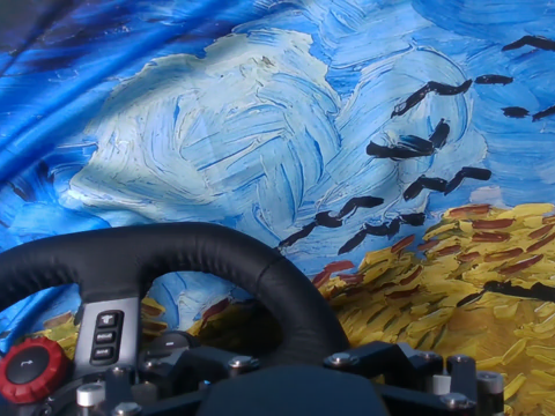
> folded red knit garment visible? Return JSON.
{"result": false}
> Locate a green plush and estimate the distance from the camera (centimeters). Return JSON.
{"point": null, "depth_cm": null}
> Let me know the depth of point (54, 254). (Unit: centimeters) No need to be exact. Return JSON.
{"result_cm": 33}
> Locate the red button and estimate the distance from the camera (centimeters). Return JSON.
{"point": [30, 369], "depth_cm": 28}
